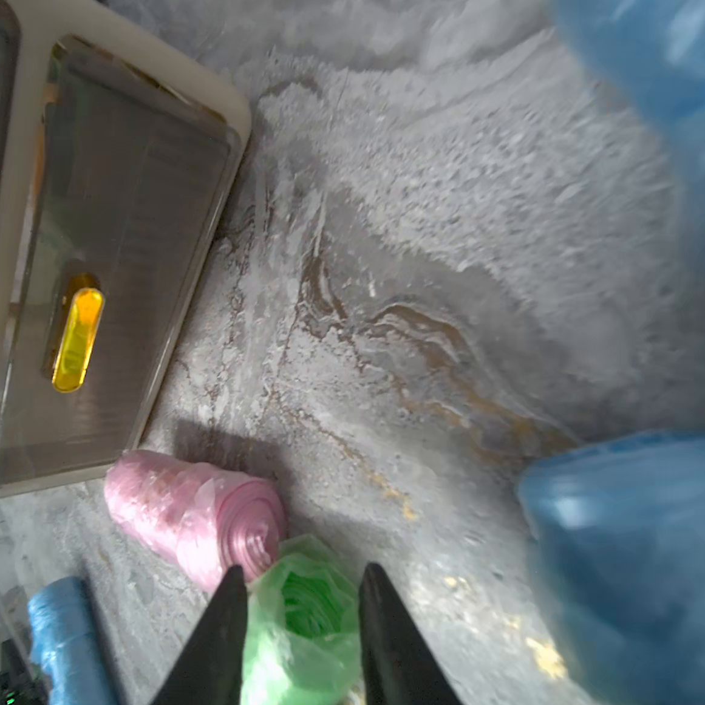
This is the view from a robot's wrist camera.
**Question:** If this photo were printed as a transparency, would the gold handle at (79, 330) appear on the right or left when viewed face-down?
Options: left | right
**Answer:** right

**Question:** Is it wrong to say the pink roll at (205, 514) isn't to the left of the gold handle?
Options: no | yes
**Answer:** no

**Question:** Assuming grippers parked at each side edge of the image and the closer one picks things up, will the left gripper pick up the pink roll at (205, 514)?
Options: yes | no
**Answer:** yes

